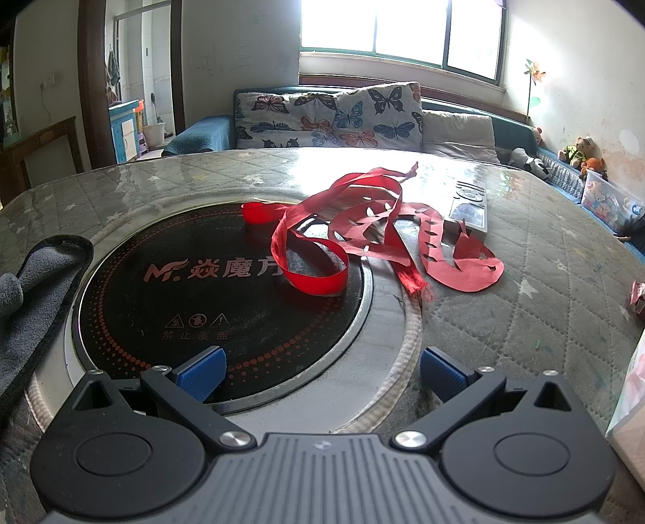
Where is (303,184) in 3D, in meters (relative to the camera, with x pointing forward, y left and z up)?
(0.347, 0.024, 0.115)

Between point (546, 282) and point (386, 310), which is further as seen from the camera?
point (546, 282)

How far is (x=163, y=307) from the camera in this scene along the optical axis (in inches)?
7.09

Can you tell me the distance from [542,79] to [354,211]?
268.4cm

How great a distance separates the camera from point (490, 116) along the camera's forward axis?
1.701 m

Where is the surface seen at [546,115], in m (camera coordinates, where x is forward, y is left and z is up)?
(1.662, -1.831, 1.350)

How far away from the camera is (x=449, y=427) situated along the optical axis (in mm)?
59

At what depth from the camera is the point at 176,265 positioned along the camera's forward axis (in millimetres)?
215

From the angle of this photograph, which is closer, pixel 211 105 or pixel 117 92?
pixel 211 105

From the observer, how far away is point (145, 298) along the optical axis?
18.5cm

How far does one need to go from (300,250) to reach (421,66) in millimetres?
2780

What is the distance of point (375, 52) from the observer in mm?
2063

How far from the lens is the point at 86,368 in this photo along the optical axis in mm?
134

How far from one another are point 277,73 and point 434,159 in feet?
5.302

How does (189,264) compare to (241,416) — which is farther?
(189,264)

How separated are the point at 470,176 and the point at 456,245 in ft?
0.878

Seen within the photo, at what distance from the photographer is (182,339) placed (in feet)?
0.529

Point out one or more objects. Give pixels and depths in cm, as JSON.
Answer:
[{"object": "black induction cooktop", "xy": [217, 290], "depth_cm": 19.5}]
